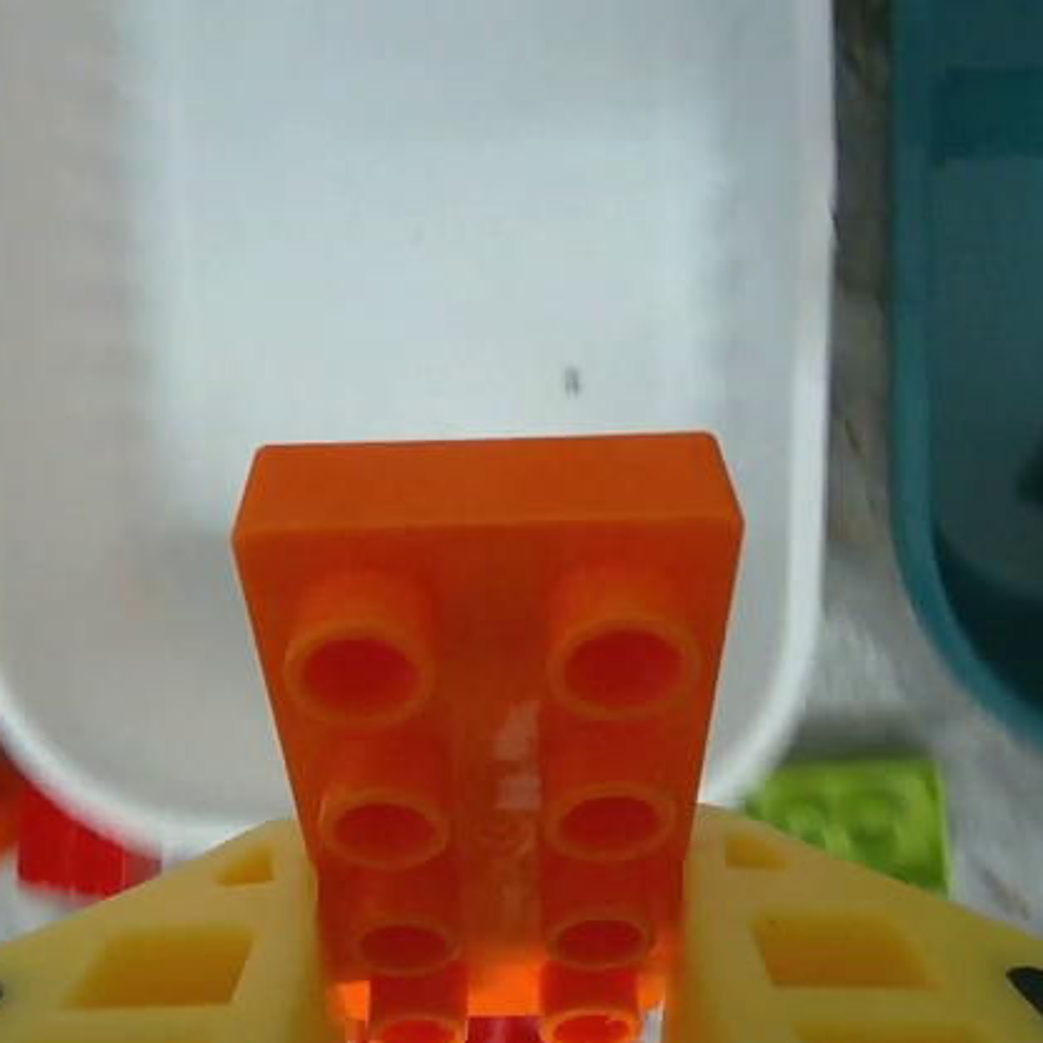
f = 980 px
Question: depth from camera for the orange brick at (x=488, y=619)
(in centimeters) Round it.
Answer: 7 centimeters

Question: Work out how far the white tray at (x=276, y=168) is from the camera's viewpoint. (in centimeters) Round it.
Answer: 23 centimeters

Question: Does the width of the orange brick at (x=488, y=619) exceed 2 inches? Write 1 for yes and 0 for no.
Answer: 0

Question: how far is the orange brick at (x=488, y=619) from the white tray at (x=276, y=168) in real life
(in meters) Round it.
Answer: 0.20 meters

